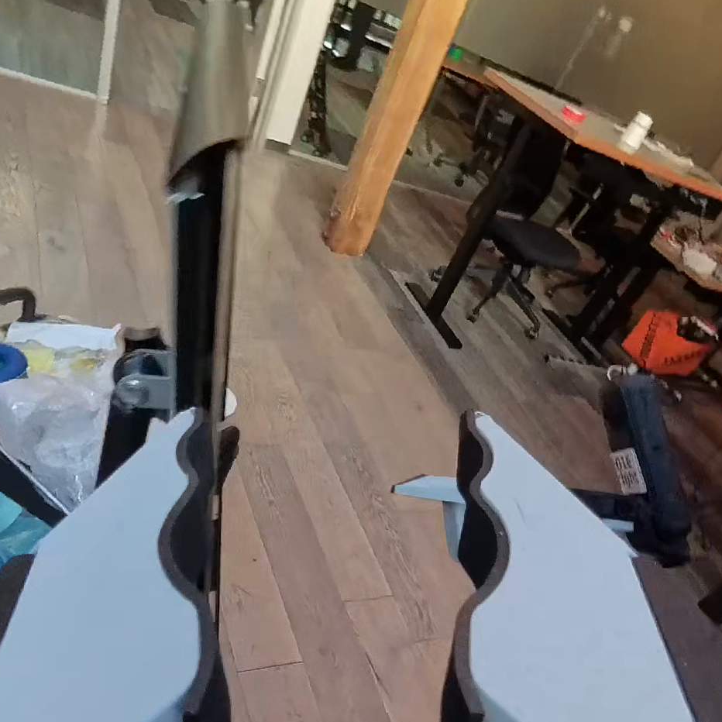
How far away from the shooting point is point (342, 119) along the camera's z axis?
5.28 metres

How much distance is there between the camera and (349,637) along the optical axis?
148.2cm

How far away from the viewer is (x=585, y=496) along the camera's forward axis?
0.39 m

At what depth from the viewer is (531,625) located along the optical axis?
0.08 meters

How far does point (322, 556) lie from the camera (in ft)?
5.48

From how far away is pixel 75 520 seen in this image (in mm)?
94

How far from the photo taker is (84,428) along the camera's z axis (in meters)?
0.72

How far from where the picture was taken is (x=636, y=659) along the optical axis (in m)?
0.07

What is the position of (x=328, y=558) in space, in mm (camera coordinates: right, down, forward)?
(-94, 581, 1680)

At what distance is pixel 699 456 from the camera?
10.572 ft
